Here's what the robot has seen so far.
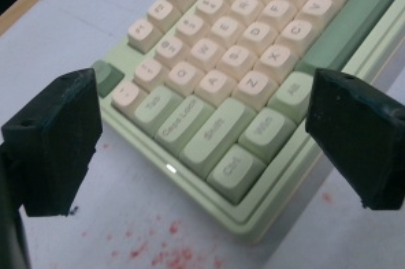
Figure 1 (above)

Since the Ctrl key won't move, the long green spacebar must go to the left in the image to meet it.
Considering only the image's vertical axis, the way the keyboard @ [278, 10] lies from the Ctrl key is up.
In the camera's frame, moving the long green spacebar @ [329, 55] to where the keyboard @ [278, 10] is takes 17 mm left, 30 mm up and 24 mm forward.
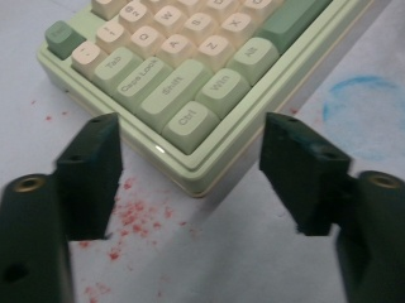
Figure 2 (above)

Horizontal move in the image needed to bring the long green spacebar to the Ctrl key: left.
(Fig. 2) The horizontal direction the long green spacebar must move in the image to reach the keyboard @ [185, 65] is left.
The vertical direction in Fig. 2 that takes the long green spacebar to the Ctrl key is down.
